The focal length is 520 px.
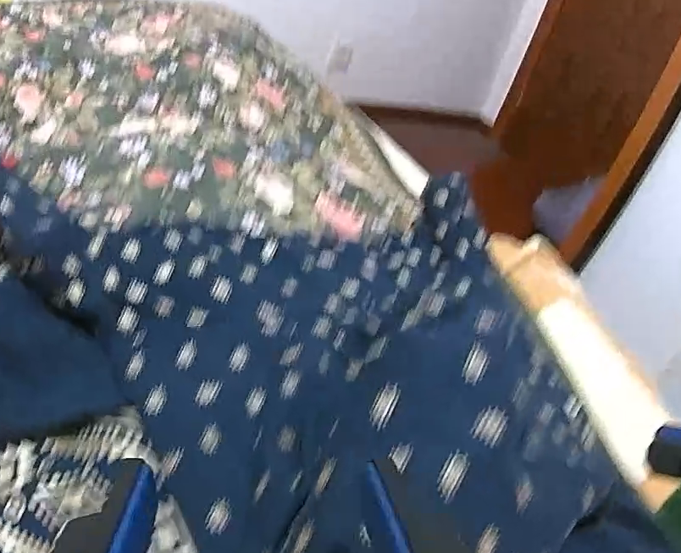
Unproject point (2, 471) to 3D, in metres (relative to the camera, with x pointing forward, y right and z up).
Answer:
(0.215, -0.174, -0.099)

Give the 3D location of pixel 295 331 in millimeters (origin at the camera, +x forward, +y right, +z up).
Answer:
(304, -26, -32)

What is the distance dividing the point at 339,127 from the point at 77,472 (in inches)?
23.12

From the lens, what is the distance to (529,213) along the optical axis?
193.4 cm

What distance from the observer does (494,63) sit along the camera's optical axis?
2182 millimetres

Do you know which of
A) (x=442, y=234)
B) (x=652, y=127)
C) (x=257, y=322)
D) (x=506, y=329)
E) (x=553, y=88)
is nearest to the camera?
(x=506, y=329)

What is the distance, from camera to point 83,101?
1.757 ft

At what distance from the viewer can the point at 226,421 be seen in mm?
243

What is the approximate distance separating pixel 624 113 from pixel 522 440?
6.506ft

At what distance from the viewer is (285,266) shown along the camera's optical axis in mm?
344

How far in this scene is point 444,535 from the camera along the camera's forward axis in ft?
0.275

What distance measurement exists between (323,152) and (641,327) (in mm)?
1037

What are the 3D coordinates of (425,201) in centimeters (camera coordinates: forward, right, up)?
(43.0, 7.2, 6.3)

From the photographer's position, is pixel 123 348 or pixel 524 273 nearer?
pixel 123 348

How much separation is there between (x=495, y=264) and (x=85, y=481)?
33.8 centimetres

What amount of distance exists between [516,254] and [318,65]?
1.481 meters

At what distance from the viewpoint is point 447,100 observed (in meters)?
2.231

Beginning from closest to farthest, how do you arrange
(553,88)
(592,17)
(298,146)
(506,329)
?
(506,329), (298,146), (592,17), (553,88)

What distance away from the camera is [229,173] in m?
0.445

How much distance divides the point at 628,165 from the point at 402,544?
1325 mm

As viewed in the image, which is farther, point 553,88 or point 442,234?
point 553,88

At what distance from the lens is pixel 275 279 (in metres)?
0.332

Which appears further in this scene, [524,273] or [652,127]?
[652,127]
